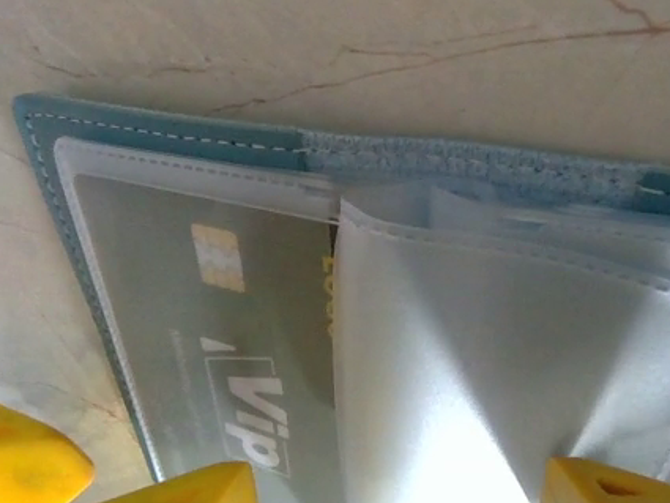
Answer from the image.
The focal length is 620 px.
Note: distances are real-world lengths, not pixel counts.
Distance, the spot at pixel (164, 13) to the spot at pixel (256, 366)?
6 cm
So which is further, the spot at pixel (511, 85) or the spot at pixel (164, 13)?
the spot at pixel (164, 13)
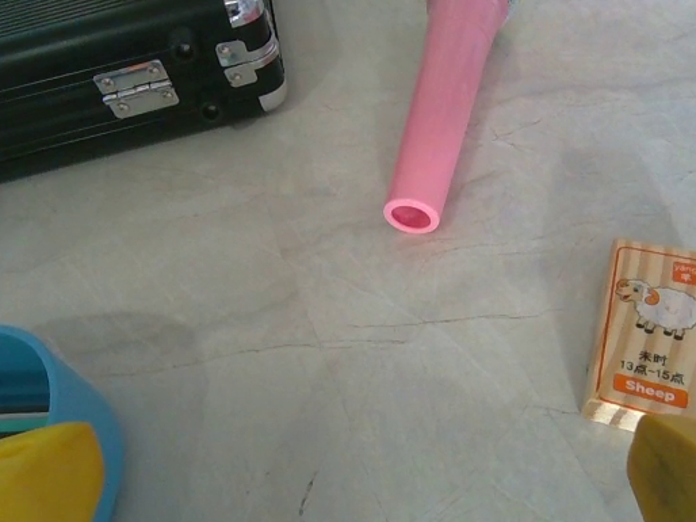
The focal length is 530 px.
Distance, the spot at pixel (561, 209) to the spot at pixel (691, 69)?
11 cm
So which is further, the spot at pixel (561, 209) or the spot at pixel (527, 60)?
the spot at pixel (527, 60)
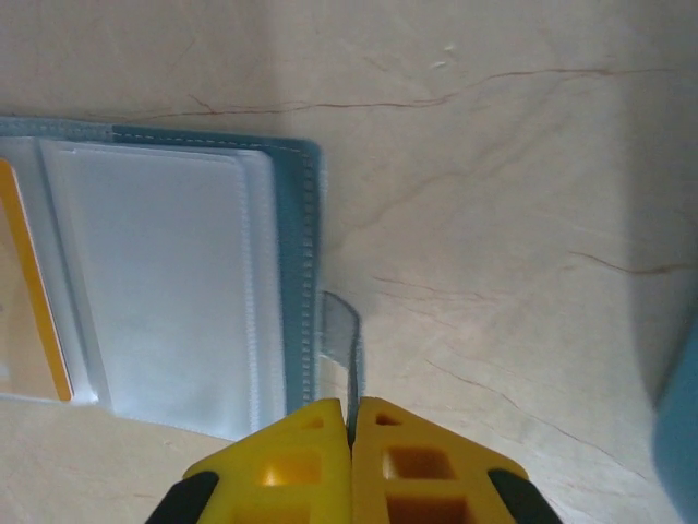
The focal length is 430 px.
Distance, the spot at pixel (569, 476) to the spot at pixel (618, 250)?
8 cm
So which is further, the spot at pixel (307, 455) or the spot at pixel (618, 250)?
the spot at pixel (618, 250)
